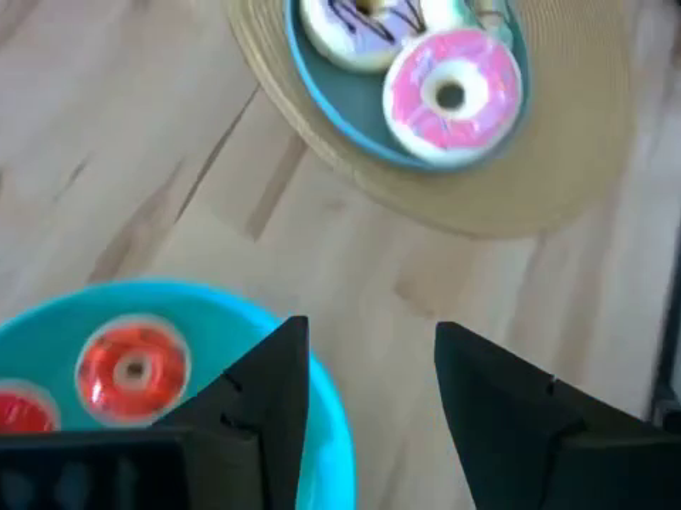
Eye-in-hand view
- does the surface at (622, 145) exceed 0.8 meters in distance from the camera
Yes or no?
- No
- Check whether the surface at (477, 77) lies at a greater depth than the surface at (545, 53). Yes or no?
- No
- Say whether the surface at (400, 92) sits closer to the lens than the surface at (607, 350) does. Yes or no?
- Yes
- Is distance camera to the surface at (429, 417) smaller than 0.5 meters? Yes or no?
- Yes
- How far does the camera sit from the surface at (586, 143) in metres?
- 0.395 meters
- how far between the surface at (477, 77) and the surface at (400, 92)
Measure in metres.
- 0.051 meters
